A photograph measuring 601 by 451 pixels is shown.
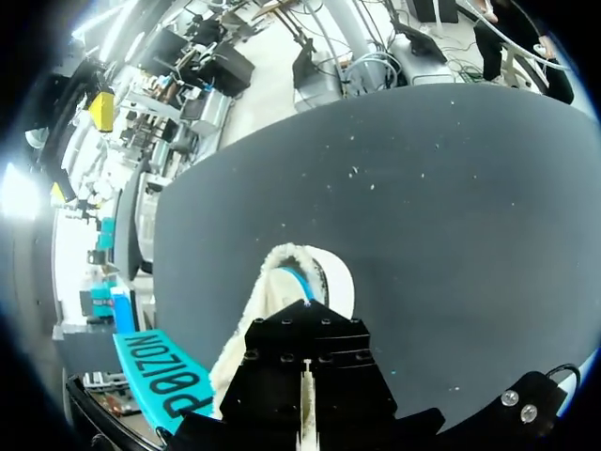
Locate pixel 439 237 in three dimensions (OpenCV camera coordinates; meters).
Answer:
(0.111, 0.005, 0.138)

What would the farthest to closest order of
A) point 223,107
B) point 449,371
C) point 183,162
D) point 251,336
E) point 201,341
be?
point 183,162
point 223,107
point 201,341
point 449,371
point 251,336

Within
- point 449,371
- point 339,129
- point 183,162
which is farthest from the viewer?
point 183,162

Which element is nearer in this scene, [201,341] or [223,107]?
[201,341]

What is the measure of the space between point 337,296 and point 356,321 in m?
0.062

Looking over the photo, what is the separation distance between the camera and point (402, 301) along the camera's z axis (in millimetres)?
148

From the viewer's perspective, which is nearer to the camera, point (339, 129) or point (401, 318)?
point (401, 318)

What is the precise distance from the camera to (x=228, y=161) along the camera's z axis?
290mm

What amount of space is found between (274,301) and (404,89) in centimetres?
25.4

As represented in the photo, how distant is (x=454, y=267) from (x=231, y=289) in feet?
0.848

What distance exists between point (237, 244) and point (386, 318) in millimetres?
199

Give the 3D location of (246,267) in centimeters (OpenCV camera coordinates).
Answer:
(-7.5, 4.5, 23.8)

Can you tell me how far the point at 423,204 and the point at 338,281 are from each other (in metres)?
0.097

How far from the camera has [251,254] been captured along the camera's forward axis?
237 millimetres

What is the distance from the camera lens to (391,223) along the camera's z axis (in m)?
0.161

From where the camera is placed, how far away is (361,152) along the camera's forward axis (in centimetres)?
18.1

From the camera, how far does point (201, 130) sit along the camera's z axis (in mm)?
1501

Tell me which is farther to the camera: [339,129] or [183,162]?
[183,162]

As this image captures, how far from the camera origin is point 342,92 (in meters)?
0.775

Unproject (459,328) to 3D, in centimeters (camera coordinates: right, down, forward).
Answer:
(13.1, 8.3, 11.7)

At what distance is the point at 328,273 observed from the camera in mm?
145

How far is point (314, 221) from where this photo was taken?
7.82 inches

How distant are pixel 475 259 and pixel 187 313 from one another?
0.440m
